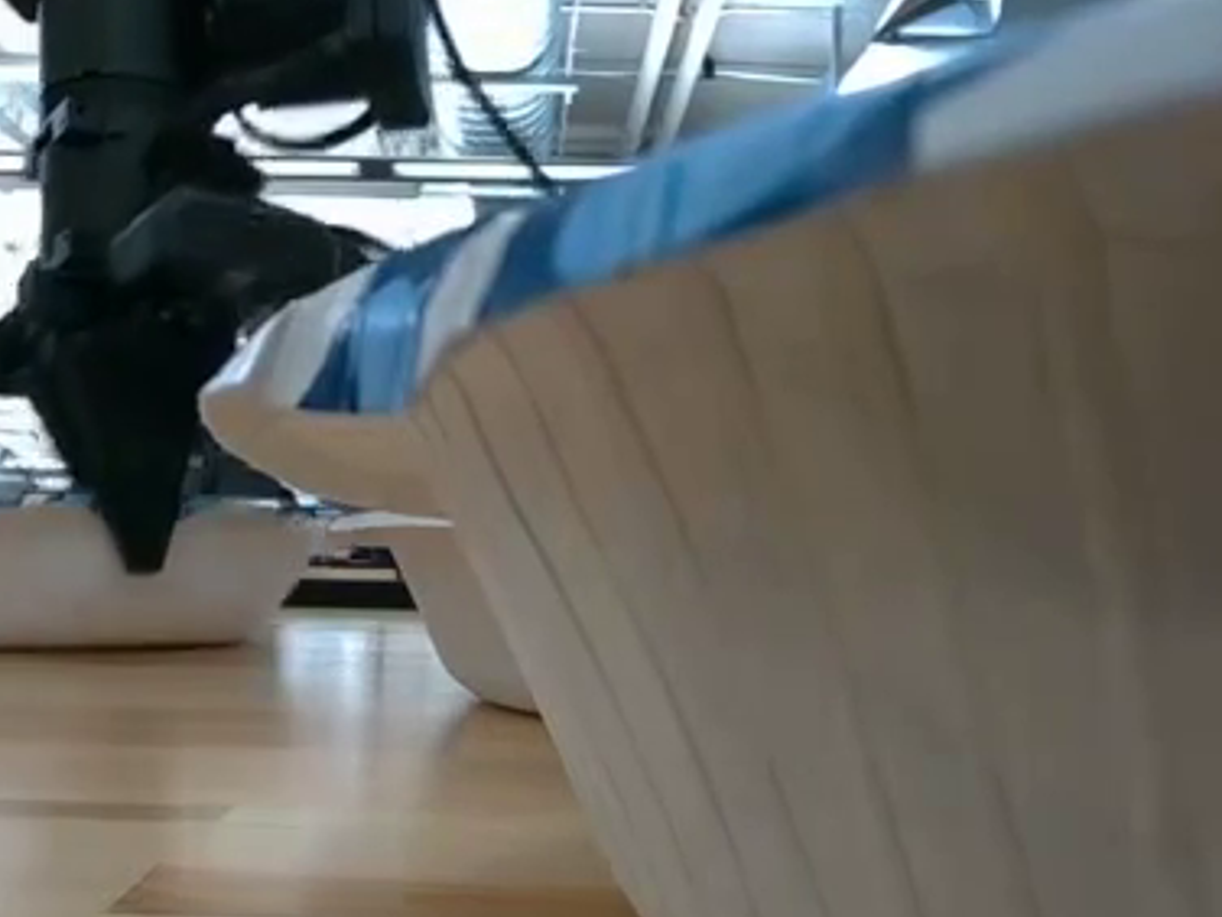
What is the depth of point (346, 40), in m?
0.341
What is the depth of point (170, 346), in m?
0.323
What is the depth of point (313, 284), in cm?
29.3
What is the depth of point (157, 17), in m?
0.344
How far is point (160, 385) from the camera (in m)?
0.343
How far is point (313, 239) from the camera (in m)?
0.295
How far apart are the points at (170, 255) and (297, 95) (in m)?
0.115
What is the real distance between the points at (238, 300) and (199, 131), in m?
0.061
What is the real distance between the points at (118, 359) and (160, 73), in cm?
9.7
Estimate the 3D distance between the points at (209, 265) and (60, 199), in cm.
9.4
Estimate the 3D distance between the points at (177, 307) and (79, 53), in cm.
9.2
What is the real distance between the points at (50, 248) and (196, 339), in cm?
5.6
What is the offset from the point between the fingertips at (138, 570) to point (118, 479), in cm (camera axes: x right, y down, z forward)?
-0.1, -3.0, -1.4
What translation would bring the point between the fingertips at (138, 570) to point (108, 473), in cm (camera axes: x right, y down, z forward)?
-0.4, -3.2, -1.6
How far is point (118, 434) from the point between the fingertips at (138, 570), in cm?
4.7
